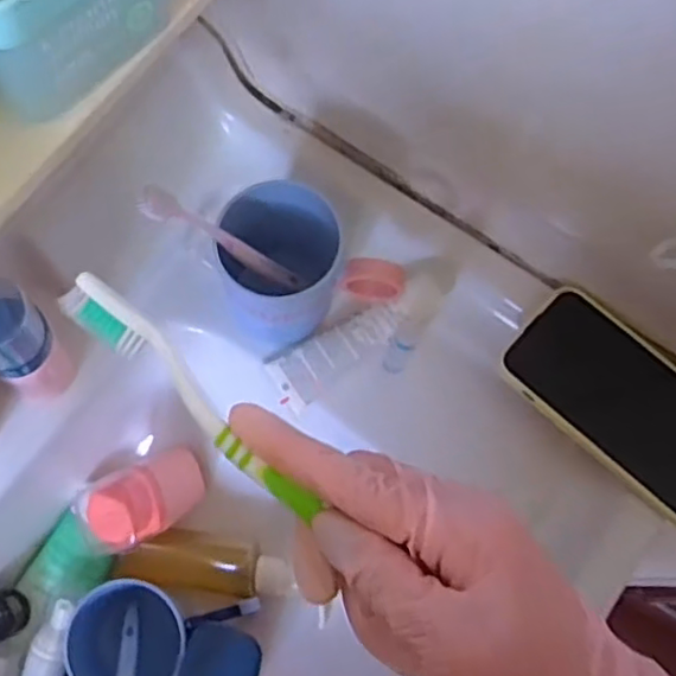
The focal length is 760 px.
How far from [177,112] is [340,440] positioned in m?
0.27

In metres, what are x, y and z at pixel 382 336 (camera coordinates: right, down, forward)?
(0.029, -0.001, 0.532)

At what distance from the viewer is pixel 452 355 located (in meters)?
0.55

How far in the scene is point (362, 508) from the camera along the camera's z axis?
23.9 centimetres

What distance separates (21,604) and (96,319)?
1.323 feet

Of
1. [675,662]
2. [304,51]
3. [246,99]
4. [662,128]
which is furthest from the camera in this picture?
[675,662]

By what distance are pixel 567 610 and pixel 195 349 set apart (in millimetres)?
371

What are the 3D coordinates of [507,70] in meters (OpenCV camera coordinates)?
(0.092, -0.149, 0.444)

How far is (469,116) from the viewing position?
48.0 cm

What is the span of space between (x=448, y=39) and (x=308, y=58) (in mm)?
114

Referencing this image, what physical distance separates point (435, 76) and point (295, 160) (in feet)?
0.48

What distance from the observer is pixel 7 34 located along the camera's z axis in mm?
275

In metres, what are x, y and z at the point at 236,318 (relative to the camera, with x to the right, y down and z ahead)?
(-0.074, -0.014, 0.548)

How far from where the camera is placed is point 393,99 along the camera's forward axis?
19.33 inches

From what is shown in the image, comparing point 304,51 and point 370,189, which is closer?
point 304,51

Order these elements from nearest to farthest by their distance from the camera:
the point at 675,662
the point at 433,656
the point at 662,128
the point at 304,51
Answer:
the point at 433,656 → the point at 662,128 → the point at 304,51 → the point at 675,662

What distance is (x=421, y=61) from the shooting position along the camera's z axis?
17.76 inches

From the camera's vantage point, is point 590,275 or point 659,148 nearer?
point 659,148

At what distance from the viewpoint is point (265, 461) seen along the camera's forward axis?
250 mm

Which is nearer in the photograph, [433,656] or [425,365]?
[433,656]

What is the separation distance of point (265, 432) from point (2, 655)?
0.42 metres

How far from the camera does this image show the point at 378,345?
532 mm

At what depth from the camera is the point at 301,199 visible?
47.0 centimetres
